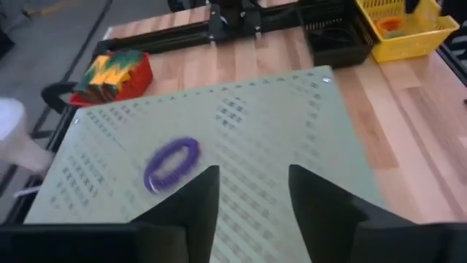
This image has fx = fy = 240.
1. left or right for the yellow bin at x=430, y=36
Right
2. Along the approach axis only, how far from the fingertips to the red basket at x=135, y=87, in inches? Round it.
15 in
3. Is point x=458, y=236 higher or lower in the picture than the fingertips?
Lower
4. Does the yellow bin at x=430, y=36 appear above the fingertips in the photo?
Yes
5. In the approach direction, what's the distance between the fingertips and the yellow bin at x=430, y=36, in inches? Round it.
12 in
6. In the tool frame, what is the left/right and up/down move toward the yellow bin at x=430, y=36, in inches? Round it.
Right: 12 in / up: 3 in
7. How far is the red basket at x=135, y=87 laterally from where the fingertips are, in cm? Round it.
Left: 21 cm
